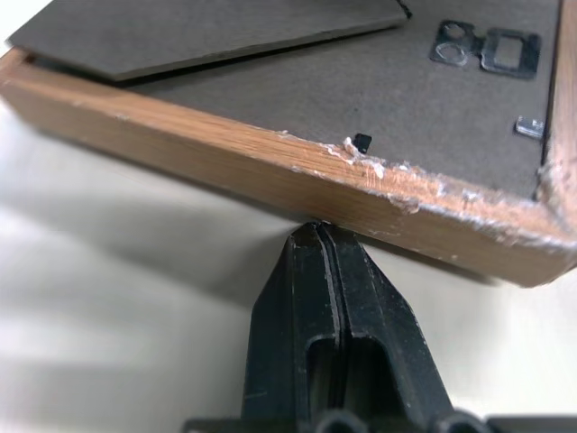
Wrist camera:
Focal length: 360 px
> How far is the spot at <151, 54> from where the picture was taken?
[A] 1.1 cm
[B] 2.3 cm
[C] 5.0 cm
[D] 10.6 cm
[D]
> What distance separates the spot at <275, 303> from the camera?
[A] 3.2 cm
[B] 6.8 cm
[B]
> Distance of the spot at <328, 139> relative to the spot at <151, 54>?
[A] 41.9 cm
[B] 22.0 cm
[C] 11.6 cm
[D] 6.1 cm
[D]
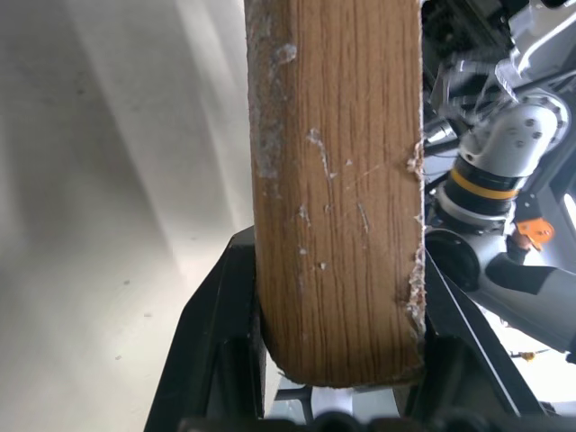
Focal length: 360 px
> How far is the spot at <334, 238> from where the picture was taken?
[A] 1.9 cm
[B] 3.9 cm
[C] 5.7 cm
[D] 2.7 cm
[C]
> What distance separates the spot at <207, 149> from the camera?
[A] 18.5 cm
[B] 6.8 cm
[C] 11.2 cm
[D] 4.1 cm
[A]
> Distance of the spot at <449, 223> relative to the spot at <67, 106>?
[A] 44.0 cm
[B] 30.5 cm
[B]
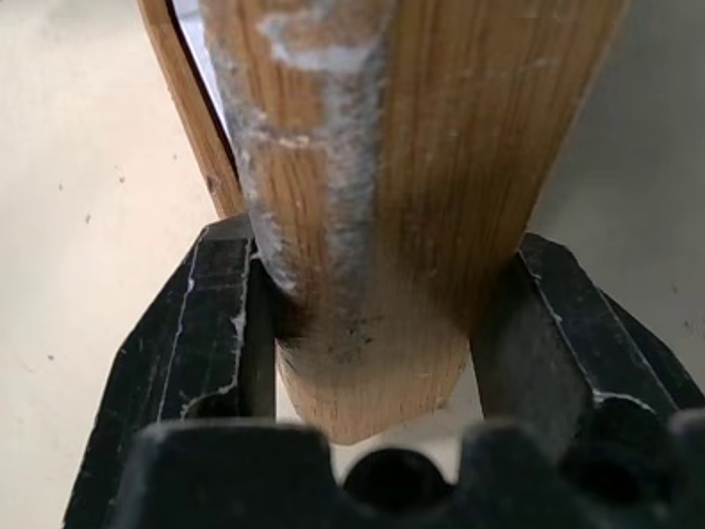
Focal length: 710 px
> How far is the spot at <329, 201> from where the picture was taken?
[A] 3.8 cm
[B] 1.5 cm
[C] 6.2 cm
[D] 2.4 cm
[C]
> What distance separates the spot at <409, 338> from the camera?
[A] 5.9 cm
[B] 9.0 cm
[B]
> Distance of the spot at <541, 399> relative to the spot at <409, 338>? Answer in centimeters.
1.8 cm
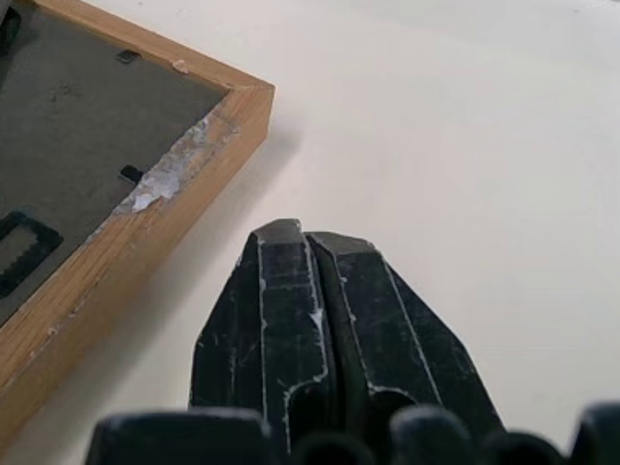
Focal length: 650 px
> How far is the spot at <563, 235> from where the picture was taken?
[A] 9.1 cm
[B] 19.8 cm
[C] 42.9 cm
[B]
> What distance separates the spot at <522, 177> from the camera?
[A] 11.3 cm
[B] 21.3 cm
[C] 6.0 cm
[B]
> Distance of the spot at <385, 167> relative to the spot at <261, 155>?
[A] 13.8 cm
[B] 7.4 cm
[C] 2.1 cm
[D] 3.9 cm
[D]
